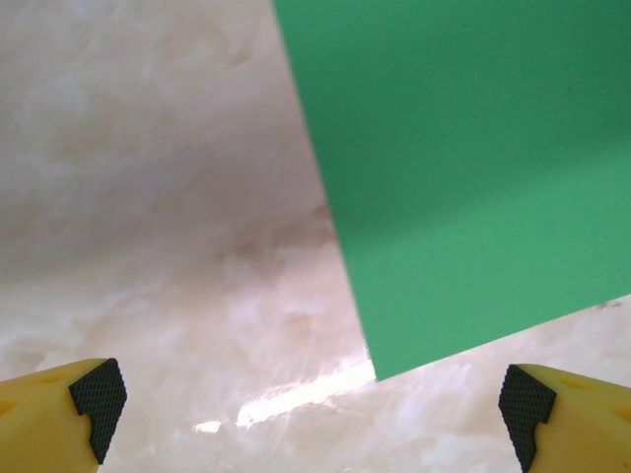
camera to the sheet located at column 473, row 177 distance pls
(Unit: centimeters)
17.0 centimeters.
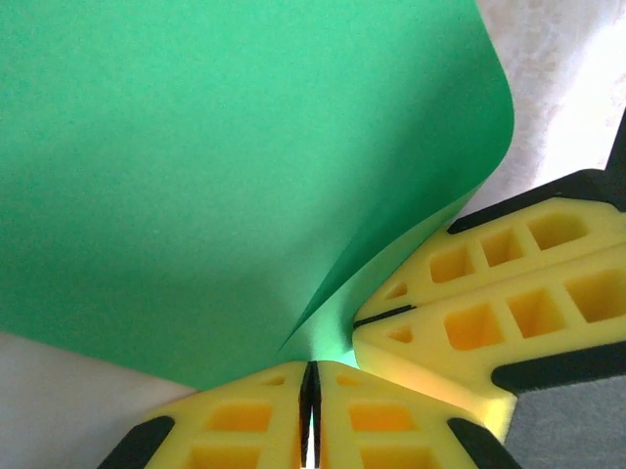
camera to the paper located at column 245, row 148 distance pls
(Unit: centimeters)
6.4 centimeters.
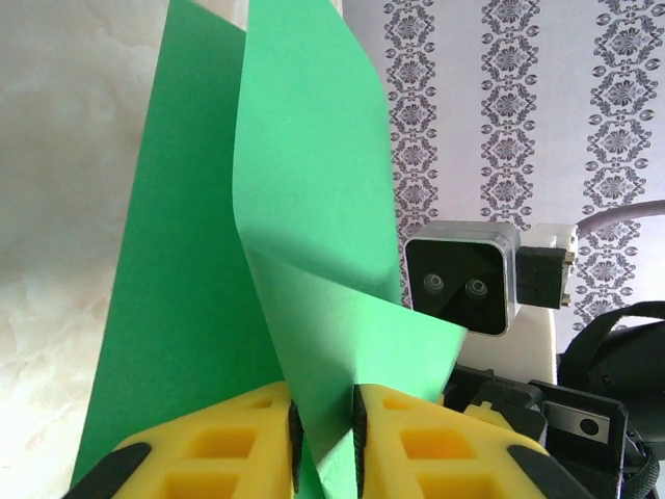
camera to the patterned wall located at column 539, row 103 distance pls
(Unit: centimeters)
54.9 centimeters.
